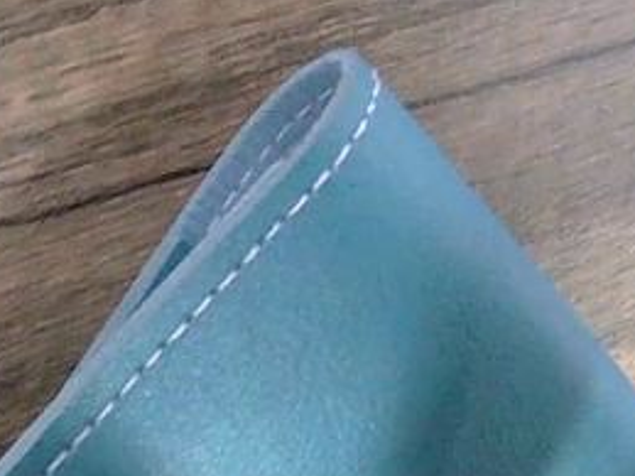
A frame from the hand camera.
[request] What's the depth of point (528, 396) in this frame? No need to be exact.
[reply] Its depth is about 10 cm.
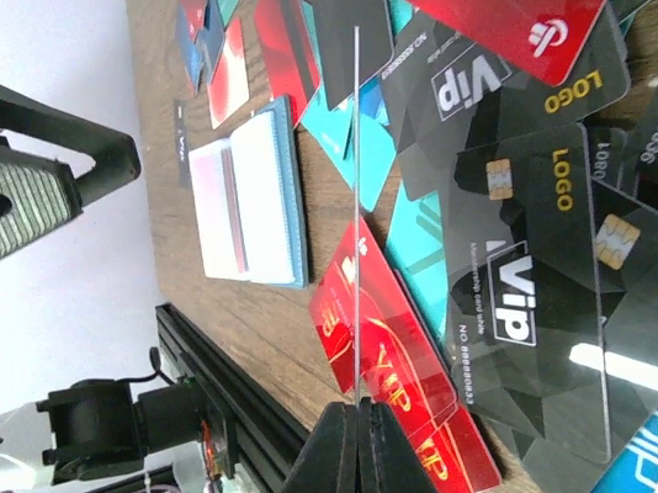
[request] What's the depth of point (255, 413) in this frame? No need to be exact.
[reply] Its depth is about 40 cm.
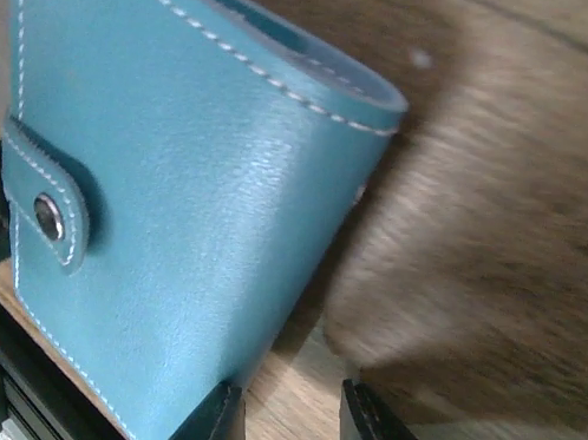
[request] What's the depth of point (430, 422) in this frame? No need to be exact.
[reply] Its depth is about 9 cm.
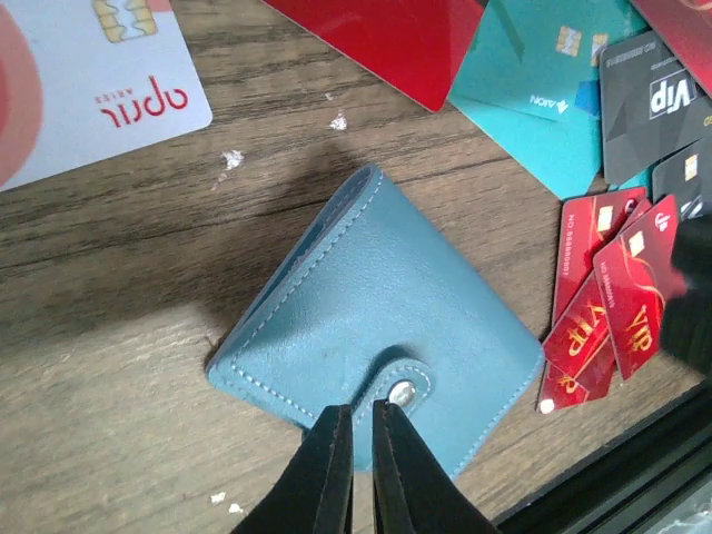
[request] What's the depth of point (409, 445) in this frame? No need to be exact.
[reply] Its depth is about 7 cm.
